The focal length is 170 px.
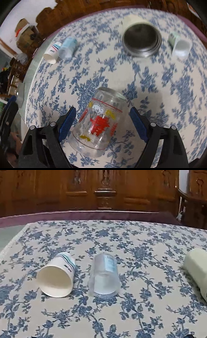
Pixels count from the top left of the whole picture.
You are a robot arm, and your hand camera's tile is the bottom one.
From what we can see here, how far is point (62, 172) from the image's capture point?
125.3 centimetres

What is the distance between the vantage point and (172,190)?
1.289 meters

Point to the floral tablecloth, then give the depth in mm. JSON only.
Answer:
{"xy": [113, 322], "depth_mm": 269}

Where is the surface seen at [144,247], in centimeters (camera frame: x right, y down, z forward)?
(12.6, -2.4, 52.3)

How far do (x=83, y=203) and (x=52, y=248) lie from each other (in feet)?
2.967

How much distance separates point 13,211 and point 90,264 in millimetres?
1235

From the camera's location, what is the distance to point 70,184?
1281 mm

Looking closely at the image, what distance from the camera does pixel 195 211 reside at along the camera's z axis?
3.221 ft

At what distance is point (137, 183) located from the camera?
1.283 meters

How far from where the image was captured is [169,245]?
1.793ft

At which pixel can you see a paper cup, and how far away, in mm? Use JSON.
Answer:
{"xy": [56, 277], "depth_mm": 308}

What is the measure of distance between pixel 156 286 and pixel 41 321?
24.6 cm

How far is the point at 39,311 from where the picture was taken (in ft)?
0.933

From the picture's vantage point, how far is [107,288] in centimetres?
31.9

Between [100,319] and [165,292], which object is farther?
[165,292]

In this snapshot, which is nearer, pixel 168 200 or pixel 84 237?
pixel 84 237

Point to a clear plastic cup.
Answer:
(104, 277)

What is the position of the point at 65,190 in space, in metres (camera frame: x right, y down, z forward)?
(-0.305, -0.519, 1.291)

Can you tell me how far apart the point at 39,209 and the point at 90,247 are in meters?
1.018

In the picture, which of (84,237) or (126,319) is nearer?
(126,319)
